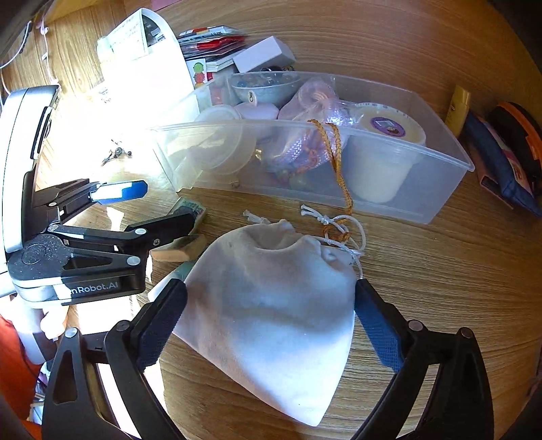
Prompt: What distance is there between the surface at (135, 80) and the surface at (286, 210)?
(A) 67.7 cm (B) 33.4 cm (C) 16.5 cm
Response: (B) 33.4 cm

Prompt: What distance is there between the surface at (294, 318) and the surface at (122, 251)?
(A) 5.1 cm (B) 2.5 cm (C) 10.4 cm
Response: (C) 10.4 cm

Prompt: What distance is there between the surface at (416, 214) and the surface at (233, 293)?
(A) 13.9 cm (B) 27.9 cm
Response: (A) 13.9 cm

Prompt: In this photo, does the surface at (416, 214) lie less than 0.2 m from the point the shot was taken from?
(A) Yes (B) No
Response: (A) Yes

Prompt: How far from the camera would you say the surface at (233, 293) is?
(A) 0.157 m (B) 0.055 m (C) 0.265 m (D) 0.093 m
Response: (D) 0.093 m

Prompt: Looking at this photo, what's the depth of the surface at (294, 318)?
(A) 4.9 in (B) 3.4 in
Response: (B) 3.4 in

